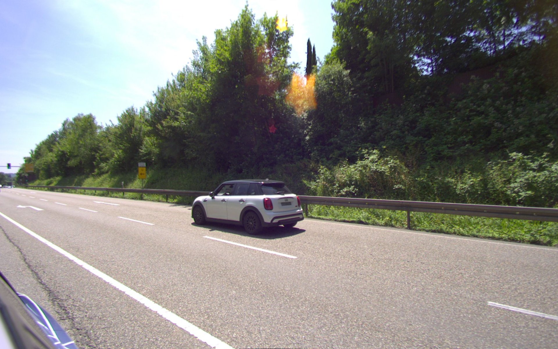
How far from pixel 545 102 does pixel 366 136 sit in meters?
6.77

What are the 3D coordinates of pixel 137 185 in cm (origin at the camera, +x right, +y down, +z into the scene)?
(-1329, 108, 2799)

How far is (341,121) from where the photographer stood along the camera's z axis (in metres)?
16.0

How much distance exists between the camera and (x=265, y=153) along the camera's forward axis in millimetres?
19357

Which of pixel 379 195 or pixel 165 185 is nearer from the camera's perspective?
pixel 379 195

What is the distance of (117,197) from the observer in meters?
26.2

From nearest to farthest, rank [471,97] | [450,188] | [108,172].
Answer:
[450,188] < [471,97] < [108,172]

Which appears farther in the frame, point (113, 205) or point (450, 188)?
point (113, 205)

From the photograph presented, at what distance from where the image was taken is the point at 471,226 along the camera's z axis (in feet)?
27.4

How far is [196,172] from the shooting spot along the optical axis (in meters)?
23.0

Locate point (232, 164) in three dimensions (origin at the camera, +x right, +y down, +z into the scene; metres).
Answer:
(-3.08, -0.64, 21.12)

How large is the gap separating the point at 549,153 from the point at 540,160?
107cm

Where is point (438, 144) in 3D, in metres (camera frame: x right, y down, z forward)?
(6.98, -1.18, 12.32)

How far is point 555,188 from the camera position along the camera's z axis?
8336mm

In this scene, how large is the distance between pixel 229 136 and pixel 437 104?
1253 centimetres

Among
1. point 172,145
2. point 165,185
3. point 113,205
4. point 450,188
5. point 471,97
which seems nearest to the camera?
point 450,188

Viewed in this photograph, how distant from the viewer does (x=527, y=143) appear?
1007cm

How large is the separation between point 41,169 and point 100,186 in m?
51.9

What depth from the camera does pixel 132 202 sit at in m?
20.1

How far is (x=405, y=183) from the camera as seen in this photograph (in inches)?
432

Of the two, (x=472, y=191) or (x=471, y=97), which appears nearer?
(x=472, y=191)

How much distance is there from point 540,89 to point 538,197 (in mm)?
5768

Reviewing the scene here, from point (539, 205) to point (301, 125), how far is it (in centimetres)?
1167
